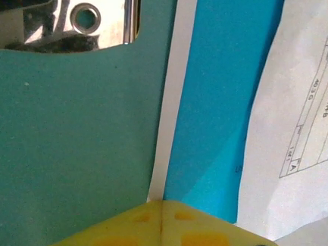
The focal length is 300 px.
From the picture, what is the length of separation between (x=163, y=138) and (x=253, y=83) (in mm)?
33

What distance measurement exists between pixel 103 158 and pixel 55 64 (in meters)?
0.027

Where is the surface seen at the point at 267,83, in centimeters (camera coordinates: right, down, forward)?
(3.2, -1.2, 9.2)

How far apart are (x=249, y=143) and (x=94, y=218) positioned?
0.056 metres

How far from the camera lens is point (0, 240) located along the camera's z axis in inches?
2.73

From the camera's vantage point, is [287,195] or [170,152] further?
[287,195]

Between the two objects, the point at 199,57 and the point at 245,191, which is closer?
the point at 199,57

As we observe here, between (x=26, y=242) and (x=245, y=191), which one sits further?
(x=245, y=191)

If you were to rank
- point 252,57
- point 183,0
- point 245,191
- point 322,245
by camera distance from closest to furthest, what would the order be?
point 183,0
point 252,57
point 245,191
point 322,245

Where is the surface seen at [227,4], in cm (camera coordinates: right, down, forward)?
(1.6, -3.0, 7.3)

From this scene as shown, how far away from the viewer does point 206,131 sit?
9.0cm

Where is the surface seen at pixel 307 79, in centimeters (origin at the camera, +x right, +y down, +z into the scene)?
(4.8, -1.5, 10.0)

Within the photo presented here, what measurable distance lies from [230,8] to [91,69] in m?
0.039

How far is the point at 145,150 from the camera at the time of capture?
8.0 centimetres

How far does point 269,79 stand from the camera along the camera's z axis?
9.2 centimetres

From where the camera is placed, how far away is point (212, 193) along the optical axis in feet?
0.350

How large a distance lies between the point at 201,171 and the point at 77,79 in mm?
54

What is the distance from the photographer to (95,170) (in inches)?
2.91

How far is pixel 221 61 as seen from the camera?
8.0 centimetres

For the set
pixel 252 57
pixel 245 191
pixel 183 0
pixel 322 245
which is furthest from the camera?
pixel 322 245

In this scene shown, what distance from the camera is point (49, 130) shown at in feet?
0.206

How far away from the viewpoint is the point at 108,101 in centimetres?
6.7
